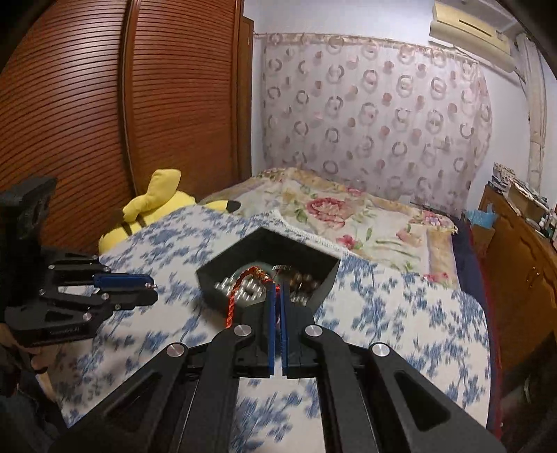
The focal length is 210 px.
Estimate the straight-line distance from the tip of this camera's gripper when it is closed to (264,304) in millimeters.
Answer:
31

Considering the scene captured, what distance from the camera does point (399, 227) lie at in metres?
0.995

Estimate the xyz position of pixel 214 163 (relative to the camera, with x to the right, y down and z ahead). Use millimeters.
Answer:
(-371, -422, 1189)

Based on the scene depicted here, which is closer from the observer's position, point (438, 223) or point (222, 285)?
point (222, 285)

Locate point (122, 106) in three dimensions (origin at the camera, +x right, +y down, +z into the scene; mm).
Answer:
(-624, -516, 575)

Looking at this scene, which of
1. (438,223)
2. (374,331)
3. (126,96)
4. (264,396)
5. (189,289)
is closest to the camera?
(264,396)

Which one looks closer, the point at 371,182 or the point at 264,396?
the point at 264,396

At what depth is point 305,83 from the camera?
168.9cm

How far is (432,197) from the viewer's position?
1618 millimetres

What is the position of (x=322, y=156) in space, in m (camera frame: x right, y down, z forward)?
(0.452, -0.778, 2.012)

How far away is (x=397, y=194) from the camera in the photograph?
5.971 ft

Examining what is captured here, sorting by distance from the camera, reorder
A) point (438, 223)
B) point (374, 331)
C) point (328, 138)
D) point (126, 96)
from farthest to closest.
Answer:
point (328, 138), point (438, 223), point (126, 96), point (374, 331)

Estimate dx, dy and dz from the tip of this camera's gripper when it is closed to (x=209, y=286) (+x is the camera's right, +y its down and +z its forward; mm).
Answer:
(-77, 21, 100)

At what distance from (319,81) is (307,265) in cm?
203.3

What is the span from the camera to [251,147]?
2.211 metres

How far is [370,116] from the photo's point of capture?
1.592 meters

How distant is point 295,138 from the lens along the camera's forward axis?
2.038 m

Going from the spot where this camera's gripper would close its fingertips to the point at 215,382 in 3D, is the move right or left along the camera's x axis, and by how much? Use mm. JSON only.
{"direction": "left", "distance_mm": 20}

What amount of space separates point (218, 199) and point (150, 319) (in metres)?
0.892

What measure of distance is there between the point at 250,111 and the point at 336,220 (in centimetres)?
162.3

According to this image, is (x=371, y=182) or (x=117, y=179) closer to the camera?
(x=117, y=179)

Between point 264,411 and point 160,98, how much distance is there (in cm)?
107.7

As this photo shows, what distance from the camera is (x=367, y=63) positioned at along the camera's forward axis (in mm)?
1333

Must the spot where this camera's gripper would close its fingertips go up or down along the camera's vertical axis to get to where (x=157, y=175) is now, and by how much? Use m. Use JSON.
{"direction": "up", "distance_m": 0.227}

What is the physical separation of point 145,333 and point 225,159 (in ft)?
3.989

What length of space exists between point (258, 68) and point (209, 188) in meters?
1.615

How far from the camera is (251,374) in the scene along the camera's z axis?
66mm
